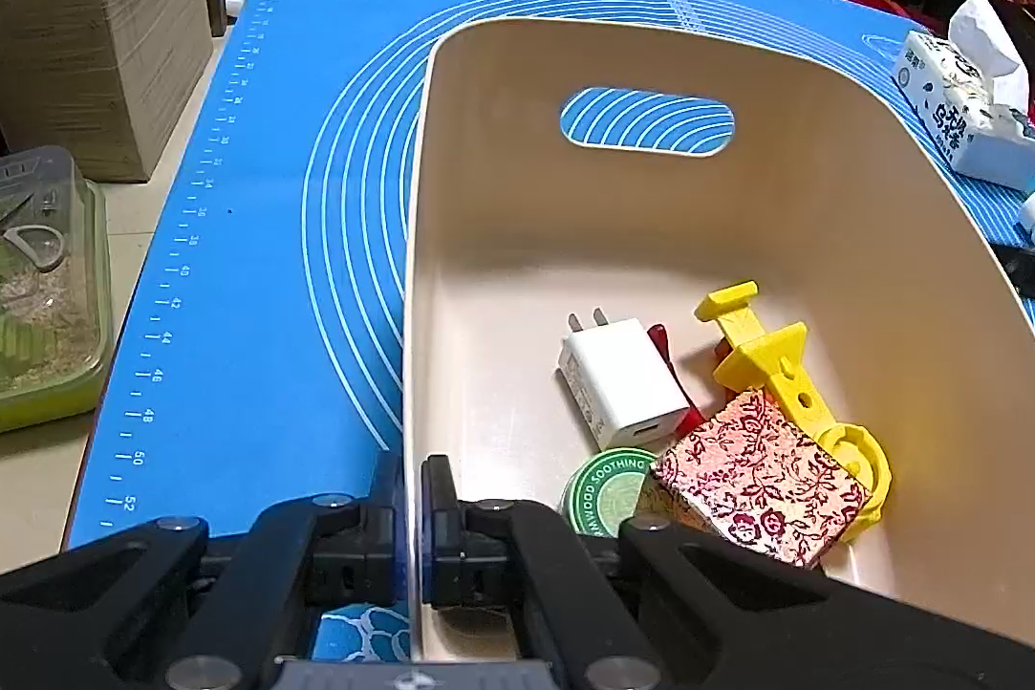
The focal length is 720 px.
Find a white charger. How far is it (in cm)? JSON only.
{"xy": [621, 382], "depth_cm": 26.7}
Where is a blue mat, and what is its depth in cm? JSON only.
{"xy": [272, 210], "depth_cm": 35.5}
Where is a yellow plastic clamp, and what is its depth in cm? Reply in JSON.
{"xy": [774, 368], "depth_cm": 26.3}
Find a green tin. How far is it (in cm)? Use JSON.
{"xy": [612, 492], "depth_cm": 24.1}
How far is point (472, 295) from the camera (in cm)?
32.2
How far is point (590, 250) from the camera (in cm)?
33.4
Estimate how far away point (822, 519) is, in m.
0.193
